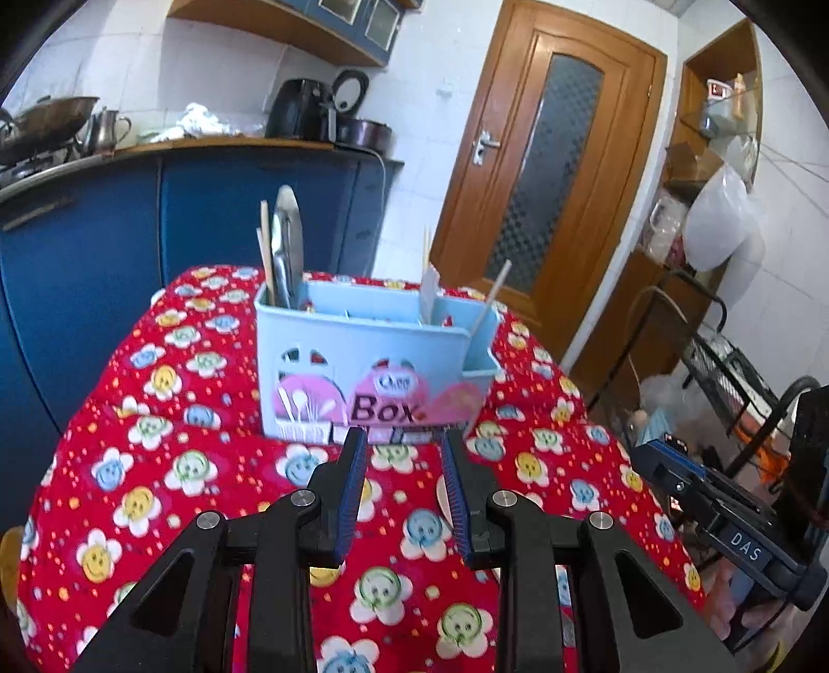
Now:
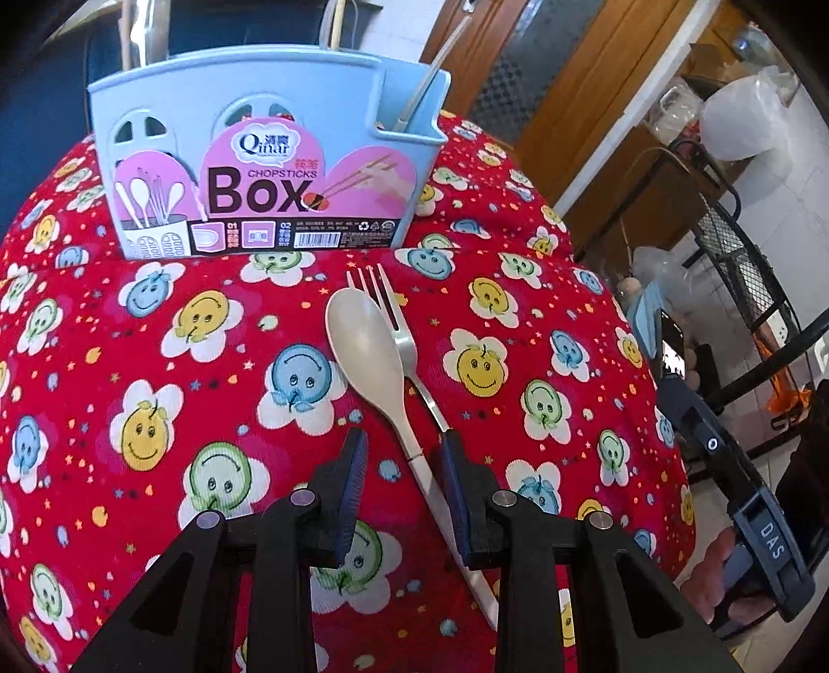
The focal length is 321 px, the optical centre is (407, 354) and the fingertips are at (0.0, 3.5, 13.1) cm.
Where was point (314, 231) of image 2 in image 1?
[416, 432]
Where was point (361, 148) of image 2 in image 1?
[453, 386]
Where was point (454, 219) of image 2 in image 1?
[498, 406]
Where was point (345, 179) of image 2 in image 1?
[441, 403]
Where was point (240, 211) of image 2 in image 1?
[371, 420]
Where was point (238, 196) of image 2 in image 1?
[372, 412]
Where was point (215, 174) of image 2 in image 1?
[360, 398]
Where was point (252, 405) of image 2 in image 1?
[397, 545]
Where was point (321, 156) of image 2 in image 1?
[428, 391]
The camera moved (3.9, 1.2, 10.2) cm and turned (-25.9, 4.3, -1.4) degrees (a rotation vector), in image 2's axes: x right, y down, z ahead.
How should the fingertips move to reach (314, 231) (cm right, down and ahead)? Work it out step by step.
Same point in image 1: (416, 432)
Lens distortion: too large to triangulate
Depth ~ 16.2 cm
Right of the camera ~ -5.1 cm
Down from the camera ~ -6.8 cm
From the fingertips = (right, down, depth) - fingertips = (-5.1, -6.8, 16.2) - (0.0, 3.5, 13.1) = (-5.1, -10.3, 3.1) cm
If I closed now, would that point be between the fingertips? no
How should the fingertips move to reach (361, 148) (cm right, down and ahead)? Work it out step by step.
Same point in image 1: (453, 386)
Lens distortion: too large to triangulate
Depth ~ 12.7 cm
Right of the camera ~ -2.1 cm
Down from the camera ~ -9.7 cm
From the fingertips = (right, down, depth) - fingertips = (-2.1, -9.7, 12.7) - (0.0, 3.5, 13.1) = (-2.1, -13.2, -0.4) cm
If I closed now, would that point be between the fingertips? no
